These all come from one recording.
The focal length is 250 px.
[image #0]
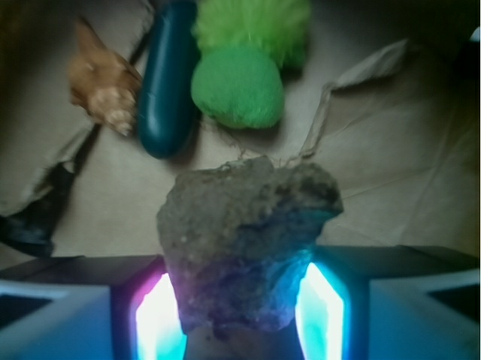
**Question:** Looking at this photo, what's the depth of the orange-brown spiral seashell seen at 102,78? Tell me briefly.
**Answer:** The camera is 101mm from the orange-brown spiral seashell seen at 102,78.

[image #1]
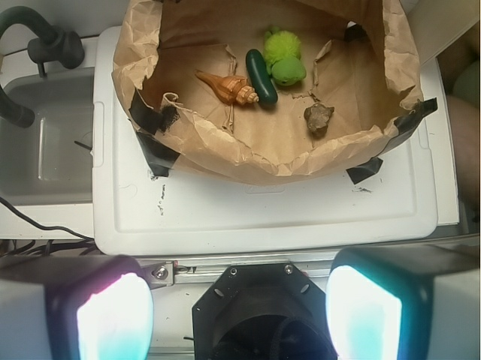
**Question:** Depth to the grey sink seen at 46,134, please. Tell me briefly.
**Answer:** About 380mm from the camera.

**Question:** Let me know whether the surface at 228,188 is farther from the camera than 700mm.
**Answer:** No.

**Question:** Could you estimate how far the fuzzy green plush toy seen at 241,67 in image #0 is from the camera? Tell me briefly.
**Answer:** Roughly 85mm.

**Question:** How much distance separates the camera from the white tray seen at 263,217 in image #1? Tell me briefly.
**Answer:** Roughly 285mm from the viewpoint.

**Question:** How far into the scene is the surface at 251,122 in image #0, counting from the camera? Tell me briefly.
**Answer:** Roughly 91mm from the viewpoint.

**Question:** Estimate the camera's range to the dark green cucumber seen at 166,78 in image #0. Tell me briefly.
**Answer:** The depth is 102mm.

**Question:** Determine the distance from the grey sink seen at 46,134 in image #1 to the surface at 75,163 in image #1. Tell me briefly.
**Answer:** I'd say 74mm.

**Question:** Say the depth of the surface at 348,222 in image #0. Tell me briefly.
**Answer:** Its depth is about 104mm.

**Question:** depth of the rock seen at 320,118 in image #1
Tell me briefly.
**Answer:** About 270mm.

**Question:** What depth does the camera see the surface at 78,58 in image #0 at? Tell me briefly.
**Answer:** It's roughly 102mm from the lens.

